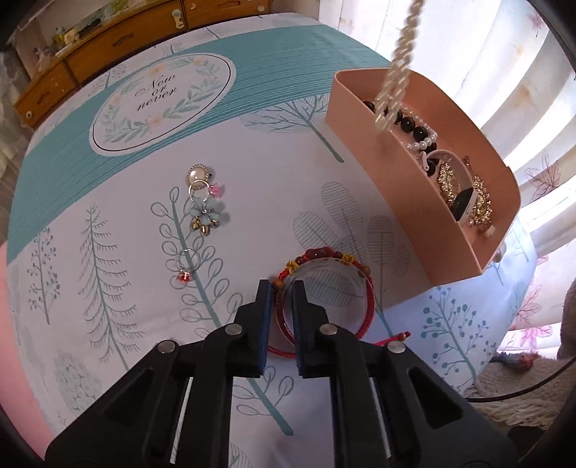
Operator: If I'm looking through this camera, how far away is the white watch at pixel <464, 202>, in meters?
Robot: Around 0.123 meters
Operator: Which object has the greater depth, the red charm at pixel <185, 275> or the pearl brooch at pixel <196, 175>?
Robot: The pearl brooch
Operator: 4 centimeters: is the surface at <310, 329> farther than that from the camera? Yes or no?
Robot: Yes
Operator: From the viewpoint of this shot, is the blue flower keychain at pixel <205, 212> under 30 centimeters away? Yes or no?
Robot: Yes
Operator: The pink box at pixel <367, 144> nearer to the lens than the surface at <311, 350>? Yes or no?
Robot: No
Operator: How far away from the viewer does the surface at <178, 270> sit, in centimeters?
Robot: Around 13.0 centimeters
